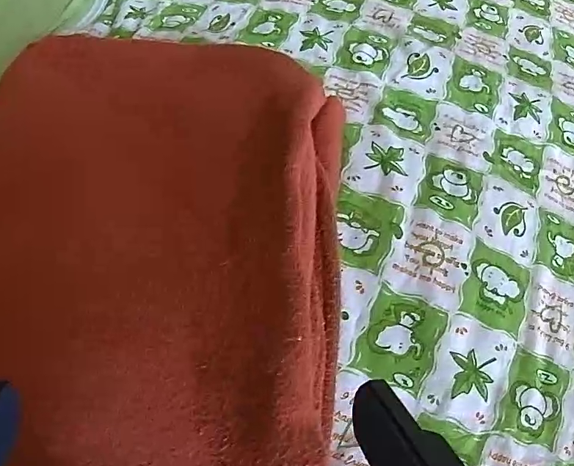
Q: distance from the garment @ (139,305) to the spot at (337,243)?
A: Estimated: 9 cm.
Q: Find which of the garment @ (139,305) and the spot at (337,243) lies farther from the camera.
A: The spot at (337,243) is further away.
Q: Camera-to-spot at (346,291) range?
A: I'd say 22 cm.
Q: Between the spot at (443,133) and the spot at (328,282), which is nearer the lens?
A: The spot at (328,282), it seems.
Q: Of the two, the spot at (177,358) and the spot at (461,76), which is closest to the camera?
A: The spot at (177,358) is closest.
